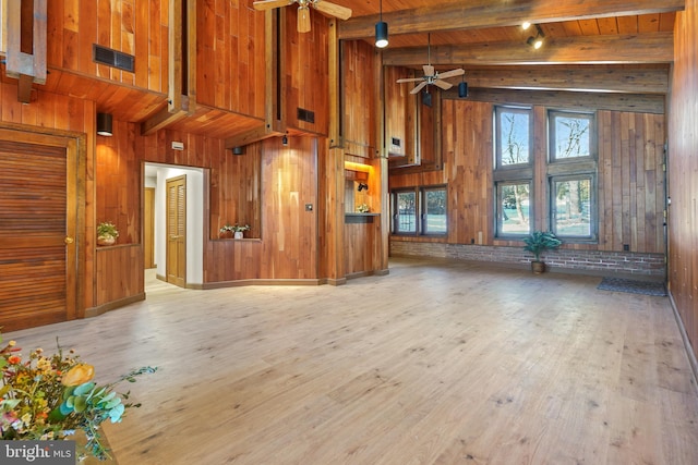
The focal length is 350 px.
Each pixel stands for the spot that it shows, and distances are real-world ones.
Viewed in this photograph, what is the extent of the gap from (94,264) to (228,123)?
8.42 ft

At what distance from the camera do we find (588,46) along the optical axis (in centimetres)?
505

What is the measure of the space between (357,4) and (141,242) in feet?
16.2

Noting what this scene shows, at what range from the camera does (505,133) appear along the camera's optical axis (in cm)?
844

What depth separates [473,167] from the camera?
8.83 metres

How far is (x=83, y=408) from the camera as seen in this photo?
2.57 ft

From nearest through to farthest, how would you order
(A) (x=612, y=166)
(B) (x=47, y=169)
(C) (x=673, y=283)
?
1. (B) (x=47, y=169)
2. (C) (x=673, y=283)
3. (A) (x=612, y=166)

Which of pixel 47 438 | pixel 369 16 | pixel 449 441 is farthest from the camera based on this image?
pixel 369 16

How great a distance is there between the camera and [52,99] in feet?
12.6

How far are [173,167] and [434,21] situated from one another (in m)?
4.63

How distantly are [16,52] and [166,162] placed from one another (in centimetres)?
238

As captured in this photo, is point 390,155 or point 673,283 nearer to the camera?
point 673,283

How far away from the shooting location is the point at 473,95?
28.4 ft

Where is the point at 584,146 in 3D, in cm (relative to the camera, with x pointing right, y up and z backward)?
(495, 181, -730)

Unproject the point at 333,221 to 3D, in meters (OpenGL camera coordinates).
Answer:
(-0.28, 0.19, -6.16)

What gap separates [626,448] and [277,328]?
2.90 m

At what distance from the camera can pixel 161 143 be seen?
17.4 ft

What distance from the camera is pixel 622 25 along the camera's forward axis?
15.3ft

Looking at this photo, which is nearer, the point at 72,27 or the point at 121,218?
the point at 72,27

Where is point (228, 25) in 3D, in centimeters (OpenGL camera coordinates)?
(-163, 281, -470)

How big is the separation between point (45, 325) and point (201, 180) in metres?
2.93

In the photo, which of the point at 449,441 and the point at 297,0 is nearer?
the point at 449,441

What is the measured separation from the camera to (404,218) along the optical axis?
10633 mm
